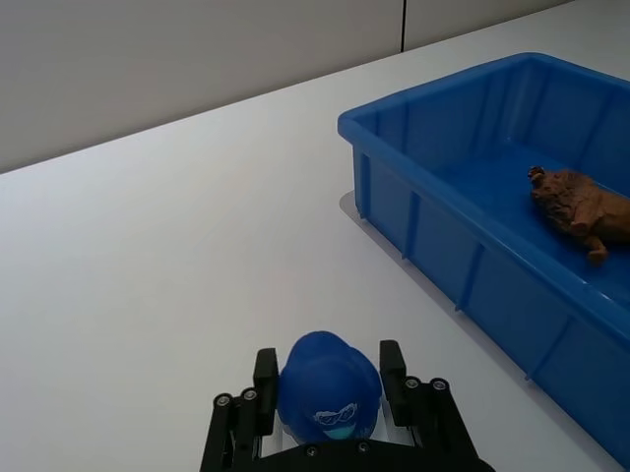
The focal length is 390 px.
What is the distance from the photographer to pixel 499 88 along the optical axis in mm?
285

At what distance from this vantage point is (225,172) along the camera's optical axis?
0.330m

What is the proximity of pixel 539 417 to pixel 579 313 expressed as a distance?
0.224ft

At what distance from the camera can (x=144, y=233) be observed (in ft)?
0.919

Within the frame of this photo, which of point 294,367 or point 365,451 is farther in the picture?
point 294,367

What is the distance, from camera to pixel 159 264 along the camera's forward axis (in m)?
0.258

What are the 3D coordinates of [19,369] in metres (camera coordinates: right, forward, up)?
(-0.160, 0.206, -0.075)

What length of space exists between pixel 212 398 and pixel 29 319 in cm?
13.1

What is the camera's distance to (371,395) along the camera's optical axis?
160 mm

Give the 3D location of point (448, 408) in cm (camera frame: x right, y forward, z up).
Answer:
(5.0, 14.5, -6.7)

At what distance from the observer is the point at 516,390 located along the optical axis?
17.9 cm

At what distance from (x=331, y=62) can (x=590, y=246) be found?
14.11 inches

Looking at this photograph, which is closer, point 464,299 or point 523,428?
point 523,428

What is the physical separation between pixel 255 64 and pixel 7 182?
0.862 feet

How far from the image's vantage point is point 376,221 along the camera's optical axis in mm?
261

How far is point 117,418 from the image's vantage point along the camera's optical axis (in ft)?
0.607

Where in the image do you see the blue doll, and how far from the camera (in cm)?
(330,394), 15.5 cm

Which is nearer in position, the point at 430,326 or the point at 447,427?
the point at 447,427
